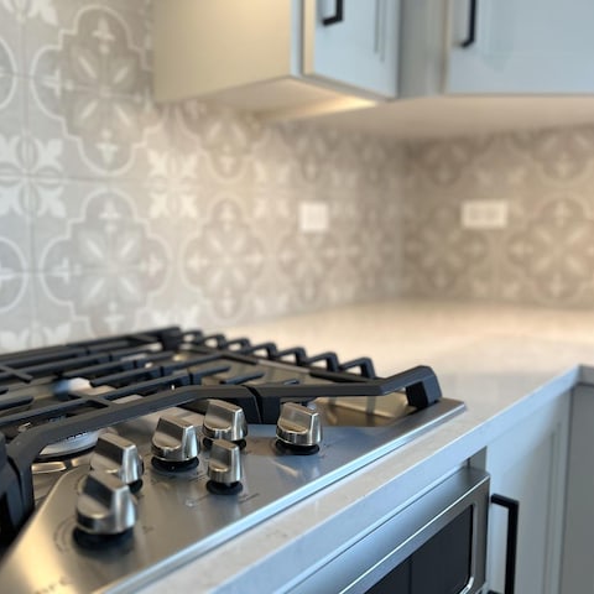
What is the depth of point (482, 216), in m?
1.76
